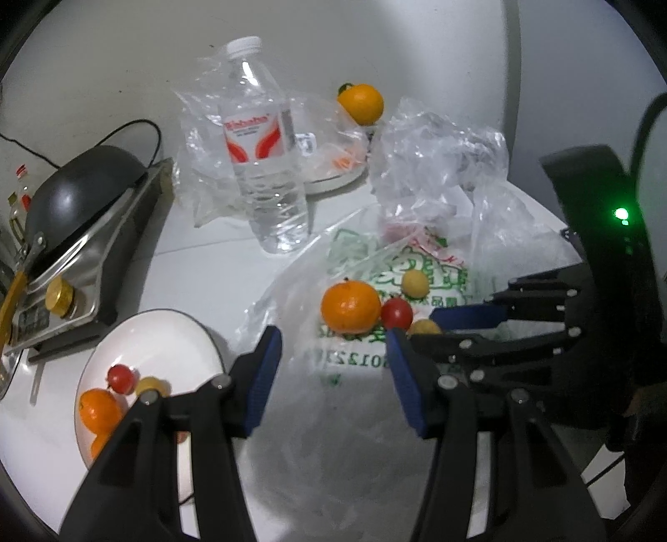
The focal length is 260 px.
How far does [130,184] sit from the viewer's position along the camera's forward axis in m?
0.31

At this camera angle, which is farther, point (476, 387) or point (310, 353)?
point (310, 353)

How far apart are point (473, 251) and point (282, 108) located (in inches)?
8.60

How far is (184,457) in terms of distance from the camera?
12.2cm

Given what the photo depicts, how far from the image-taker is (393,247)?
0.756 feet

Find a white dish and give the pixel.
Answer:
(333,181)

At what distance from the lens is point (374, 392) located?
0.16m

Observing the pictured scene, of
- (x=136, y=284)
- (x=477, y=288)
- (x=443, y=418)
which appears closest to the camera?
(x=443, y=418)

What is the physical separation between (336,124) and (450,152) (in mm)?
184

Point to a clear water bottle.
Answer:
[262, 146]

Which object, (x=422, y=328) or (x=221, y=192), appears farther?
(x=221, y=192)

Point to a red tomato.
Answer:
(122, 377)

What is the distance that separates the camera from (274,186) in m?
0.23

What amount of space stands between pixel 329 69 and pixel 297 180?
0.40 metres

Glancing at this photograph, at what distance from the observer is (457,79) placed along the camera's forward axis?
19.51 inches

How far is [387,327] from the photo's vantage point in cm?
18.4

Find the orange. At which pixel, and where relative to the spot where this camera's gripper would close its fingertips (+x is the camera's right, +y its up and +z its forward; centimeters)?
[350, 306], offset (1.3, 0.9, 4.3)

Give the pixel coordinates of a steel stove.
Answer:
(105, 255)

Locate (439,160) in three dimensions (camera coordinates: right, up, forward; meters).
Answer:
(0.105, 0.106, 0.216)

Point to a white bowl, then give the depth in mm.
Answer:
[166, 338], 186 mm

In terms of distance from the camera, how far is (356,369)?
0.18 metres

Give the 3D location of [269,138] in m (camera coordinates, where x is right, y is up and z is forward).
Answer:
(-0.053, 0.112, 0.193)

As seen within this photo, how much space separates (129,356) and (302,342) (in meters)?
0.17
